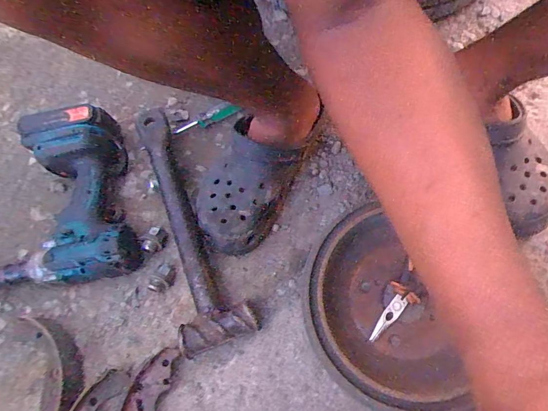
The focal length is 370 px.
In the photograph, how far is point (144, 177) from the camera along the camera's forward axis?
58.5 centimetres

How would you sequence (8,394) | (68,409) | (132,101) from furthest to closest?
1. (132,101)
2. (8,394)
3. (68,409)

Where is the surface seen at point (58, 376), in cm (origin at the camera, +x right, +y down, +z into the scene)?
(-24.9, 19.9, 45.9)

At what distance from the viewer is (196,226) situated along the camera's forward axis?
49.4 centimetres

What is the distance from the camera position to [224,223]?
47.9 centimetres

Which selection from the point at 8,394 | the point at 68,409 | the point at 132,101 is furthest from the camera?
the point at 132,101

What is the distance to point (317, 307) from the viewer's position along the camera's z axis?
16.22 inches

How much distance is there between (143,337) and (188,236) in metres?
0.137

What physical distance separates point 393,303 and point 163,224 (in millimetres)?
324

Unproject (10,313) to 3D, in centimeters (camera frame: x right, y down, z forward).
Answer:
(-34.1, 14.1, 52.0)

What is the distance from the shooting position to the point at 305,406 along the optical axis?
42.5cm

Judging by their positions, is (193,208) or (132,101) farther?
(132,101)

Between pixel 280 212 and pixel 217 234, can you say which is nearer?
pixel 217 234

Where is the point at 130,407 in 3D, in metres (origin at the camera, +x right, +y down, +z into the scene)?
(-0.155, 0.221, 0.425)

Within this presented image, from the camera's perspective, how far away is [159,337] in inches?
19.03

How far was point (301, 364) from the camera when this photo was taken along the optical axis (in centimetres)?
43.9

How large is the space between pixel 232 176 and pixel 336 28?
30.2cm

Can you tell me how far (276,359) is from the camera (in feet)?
1.465

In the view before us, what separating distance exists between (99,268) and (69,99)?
0.411 m

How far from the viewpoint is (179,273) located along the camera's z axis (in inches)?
20.10

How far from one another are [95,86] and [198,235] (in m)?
0.368

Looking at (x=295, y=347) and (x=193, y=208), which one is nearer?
(x=295, y=347)

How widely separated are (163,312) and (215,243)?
117 mm
